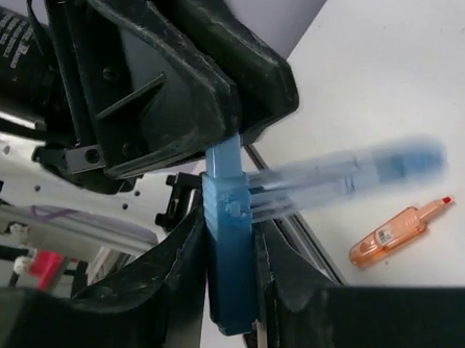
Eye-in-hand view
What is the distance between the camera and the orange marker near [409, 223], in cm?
about 37.1 centimetres

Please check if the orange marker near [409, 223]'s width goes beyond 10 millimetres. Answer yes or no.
yes

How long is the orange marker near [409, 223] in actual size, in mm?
about 112 millimetres

